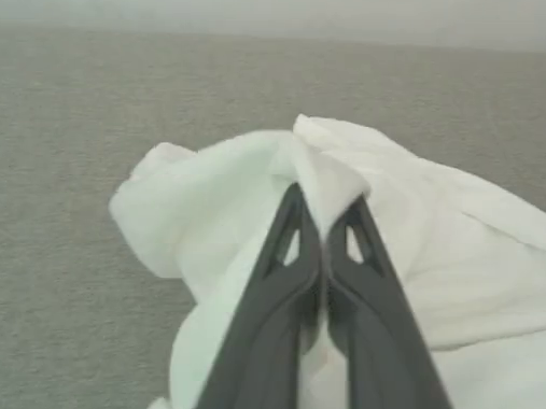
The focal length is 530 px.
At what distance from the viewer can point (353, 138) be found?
31.9 cm

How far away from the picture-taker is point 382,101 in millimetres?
373

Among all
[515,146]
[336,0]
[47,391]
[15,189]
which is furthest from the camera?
[336,0]

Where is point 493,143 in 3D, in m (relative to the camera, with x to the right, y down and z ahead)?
(0.153, -0.040, 0.354)

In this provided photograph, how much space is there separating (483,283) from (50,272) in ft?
0.674

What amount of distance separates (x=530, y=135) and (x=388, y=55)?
0.130 metres

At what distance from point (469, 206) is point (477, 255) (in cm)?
3.1

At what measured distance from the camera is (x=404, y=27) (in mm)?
545

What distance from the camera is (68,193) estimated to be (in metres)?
0.295

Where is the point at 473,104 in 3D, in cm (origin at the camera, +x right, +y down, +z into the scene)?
(15.1, -7.3, 38.2)

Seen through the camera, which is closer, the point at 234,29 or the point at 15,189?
the point at 15,189

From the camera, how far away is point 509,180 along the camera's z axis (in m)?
0.332

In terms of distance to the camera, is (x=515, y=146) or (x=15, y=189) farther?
(x=515, y=146)

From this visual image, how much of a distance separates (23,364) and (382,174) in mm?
187

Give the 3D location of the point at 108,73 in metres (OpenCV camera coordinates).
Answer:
(-0.110, -0.088, 0.362)

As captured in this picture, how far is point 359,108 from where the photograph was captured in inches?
14.36

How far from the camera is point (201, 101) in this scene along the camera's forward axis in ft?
1.156

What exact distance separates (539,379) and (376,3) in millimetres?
410

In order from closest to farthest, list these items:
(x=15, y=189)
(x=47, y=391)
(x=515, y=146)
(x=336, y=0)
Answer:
(x=47, y=391), (x=15, y=189), (x=515, y=146), (x=336, y=0)

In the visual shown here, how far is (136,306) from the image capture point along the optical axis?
260 millimetres

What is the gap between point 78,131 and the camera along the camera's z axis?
0.323 meters

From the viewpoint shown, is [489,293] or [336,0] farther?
[336,0]

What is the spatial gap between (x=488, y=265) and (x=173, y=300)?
0.154m
